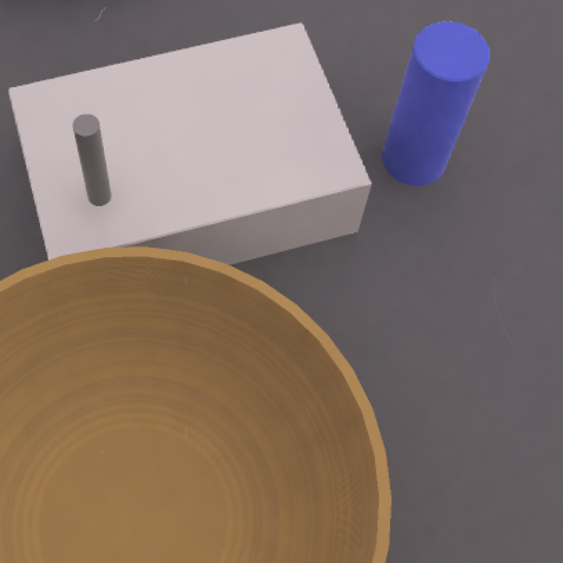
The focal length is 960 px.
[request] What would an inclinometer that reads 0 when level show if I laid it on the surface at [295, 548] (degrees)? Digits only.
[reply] 46
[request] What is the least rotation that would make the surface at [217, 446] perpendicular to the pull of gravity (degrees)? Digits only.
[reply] 6
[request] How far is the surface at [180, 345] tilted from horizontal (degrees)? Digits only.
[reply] 49
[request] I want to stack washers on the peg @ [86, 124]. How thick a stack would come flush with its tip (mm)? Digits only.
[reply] 37
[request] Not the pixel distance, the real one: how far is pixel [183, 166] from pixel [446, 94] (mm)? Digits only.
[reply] 82
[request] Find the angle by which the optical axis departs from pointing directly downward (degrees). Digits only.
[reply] 26
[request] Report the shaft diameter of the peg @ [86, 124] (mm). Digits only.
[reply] 7
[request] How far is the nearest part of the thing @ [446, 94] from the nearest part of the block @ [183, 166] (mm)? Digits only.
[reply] 18
